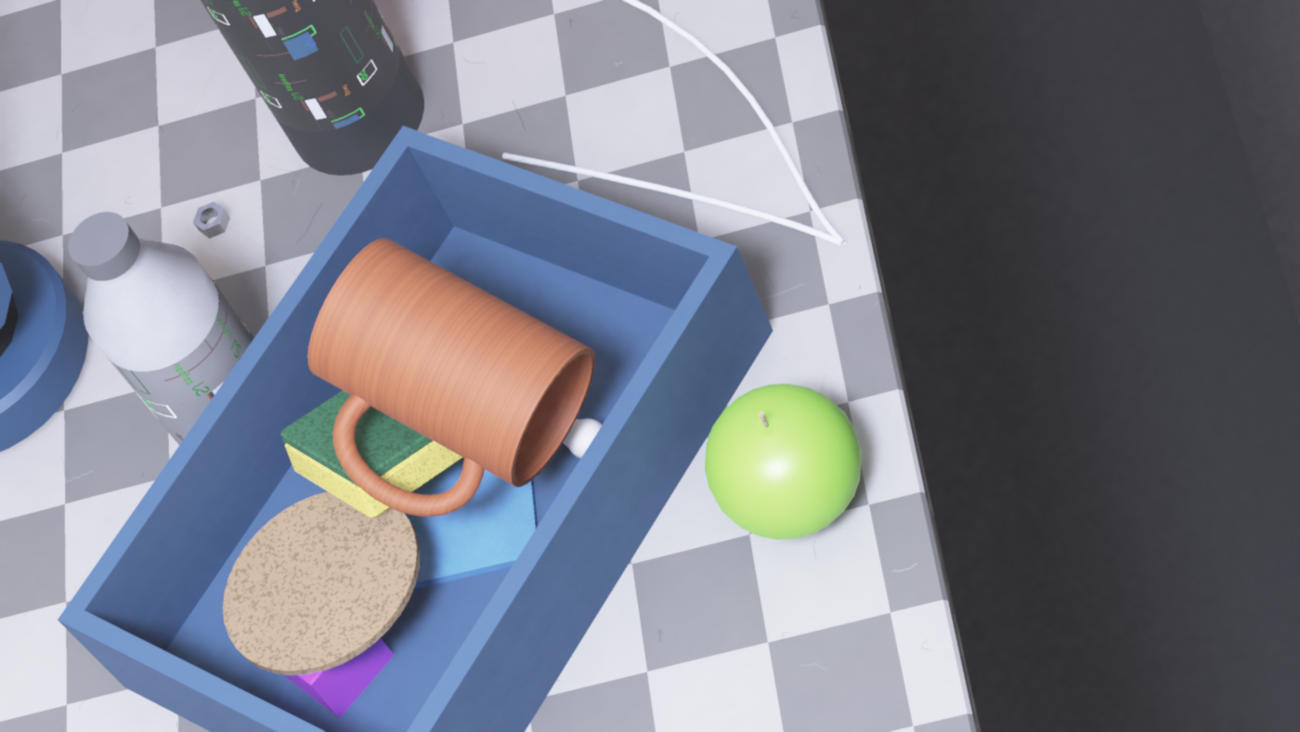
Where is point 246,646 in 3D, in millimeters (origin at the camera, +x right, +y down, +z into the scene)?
(-187, 130, 1275)

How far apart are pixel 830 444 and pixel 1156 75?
1.053 meters

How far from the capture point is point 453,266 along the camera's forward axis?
1.415 meters

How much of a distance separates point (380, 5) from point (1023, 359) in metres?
0.743

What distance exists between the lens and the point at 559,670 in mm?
1275

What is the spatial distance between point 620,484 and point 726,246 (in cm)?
12.3

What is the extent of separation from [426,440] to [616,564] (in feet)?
0.348

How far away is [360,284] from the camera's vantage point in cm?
125.2

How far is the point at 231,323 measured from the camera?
1331 mm

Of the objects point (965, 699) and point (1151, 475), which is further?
point (1151, 475)

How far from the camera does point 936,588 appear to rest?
4.096 ft

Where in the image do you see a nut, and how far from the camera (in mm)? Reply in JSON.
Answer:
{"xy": [209, 214], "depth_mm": 1477}

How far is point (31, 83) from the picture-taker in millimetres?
1570

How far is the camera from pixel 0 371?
1.418m

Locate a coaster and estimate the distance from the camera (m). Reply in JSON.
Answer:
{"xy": [319, 585], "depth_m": 1.281}

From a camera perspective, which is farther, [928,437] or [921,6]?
[921,6]

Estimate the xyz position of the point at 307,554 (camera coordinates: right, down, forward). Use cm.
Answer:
(-16.1, 8.9, 129.5)

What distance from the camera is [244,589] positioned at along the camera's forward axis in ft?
4.253

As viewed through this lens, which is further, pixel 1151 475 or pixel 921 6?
pixel 921 6
